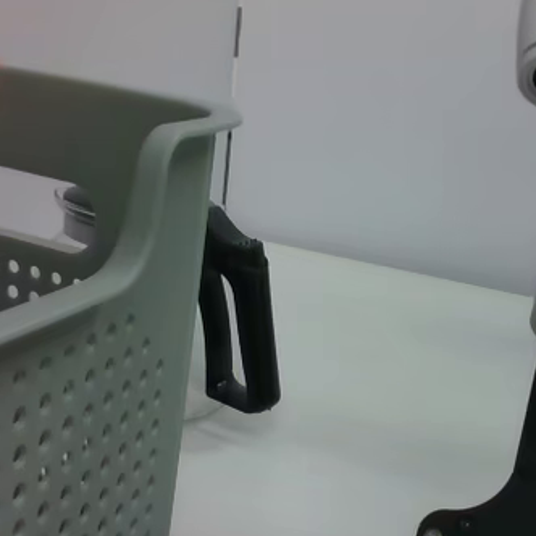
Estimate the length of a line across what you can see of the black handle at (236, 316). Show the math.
Real span: about 10.0 cm
Edges: (228, 218), (245, 411)
Span in the image = sqrt((245 - 228)^2 + (411 - 218)^2) = 194 px
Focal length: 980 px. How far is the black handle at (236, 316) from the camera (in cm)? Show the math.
Distance from the camera = focal length * real span / span in the image = 980 * 10.0 / 194 = 50.5 cm
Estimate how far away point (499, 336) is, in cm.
73.9
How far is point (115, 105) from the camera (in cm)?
33.7
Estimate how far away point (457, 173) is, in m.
0.86
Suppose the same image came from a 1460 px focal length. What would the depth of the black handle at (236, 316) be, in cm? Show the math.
Distance from the camera = focal length * real span / span in the image = 1460 * 10.0 / 194 = 75.3 cm
